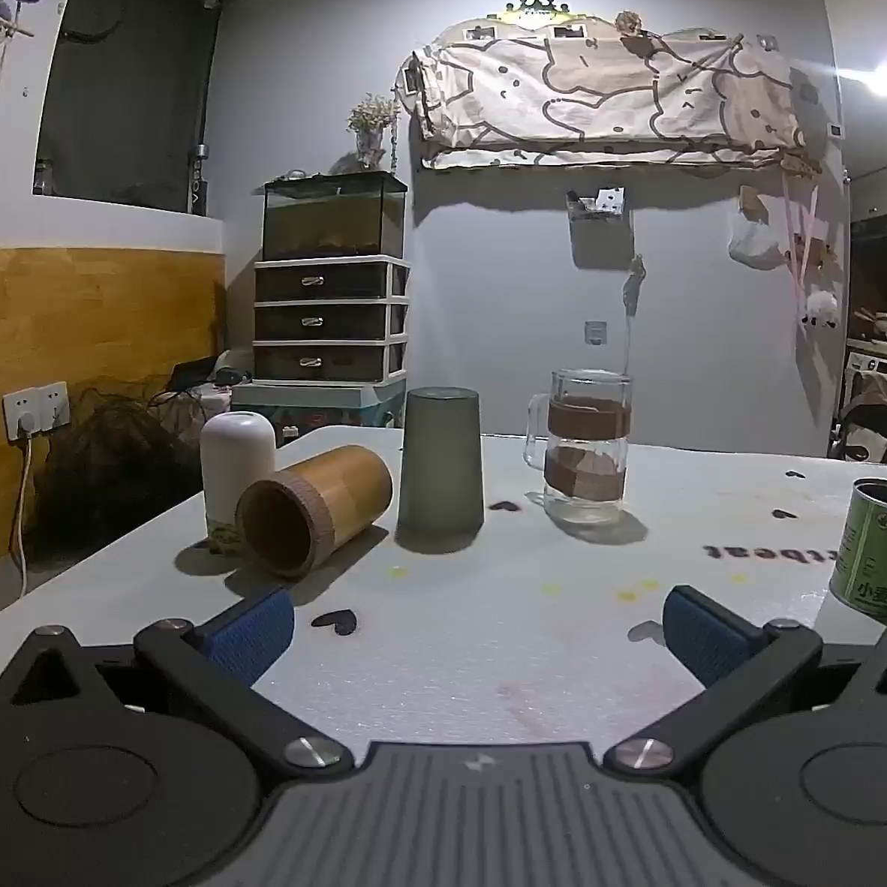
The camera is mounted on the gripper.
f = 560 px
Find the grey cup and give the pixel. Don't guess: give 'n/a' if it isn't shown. <440, 470>
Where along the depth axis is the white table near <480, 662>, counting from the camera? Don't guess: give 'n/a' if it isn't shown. 288 millimetres
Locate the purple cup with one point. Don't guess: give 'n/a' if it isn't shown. n/a
